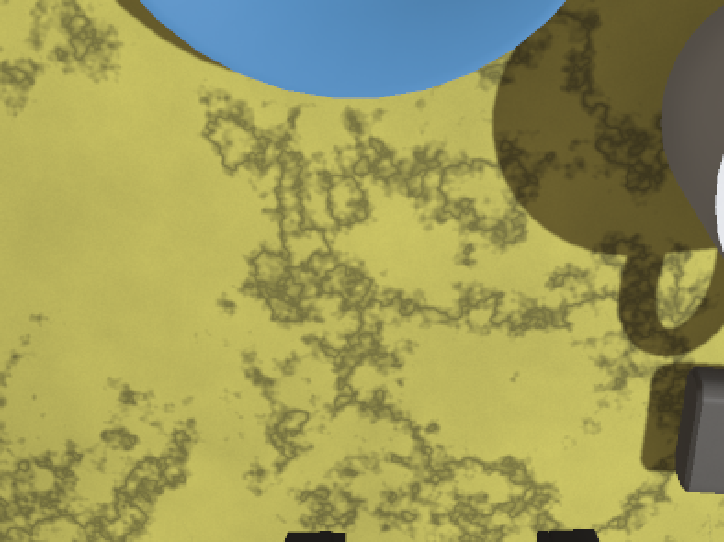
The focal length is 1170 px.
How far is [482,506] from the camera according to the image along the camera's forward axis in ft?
1.322

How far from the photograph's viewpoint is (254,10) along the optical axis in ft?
1.089

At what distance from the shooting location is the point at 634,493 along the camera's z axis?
0.397 m

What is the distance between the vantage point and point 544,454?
0.394 metres

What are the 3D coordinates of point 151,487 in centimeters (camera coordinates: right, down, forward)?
(-7.1, 7.4, 40.9)

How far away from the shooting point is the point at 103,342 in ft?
1.279

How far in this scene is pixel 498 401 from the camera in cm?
38.8

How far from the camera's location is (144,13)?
13.71 inches

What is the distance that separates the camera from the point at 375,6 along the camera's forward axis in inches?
13.11

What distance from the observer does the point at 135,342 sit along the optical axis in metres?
0.389

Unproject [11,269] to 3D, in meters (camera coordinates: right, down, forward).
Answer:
(-0.111, -0.001, 0.382)
